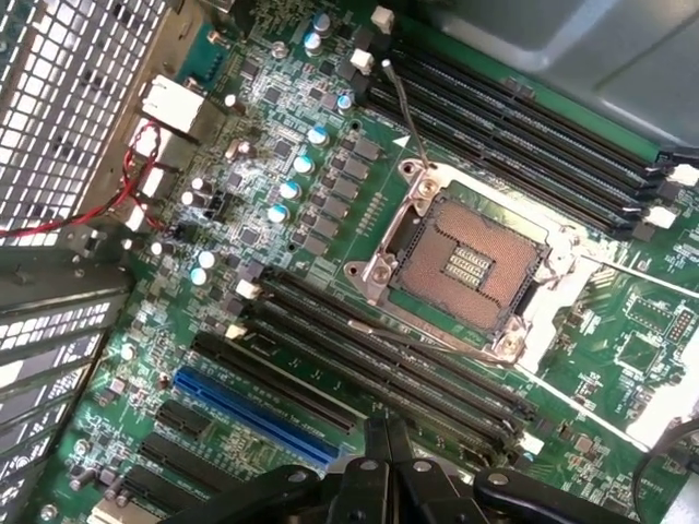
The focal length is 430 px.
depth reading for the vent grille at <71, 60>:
14.5 cm
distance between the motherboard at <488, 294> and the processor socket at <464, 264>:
1.8 cm
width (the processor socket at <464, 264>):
6.0 cm
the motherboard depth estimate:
20.7 cm
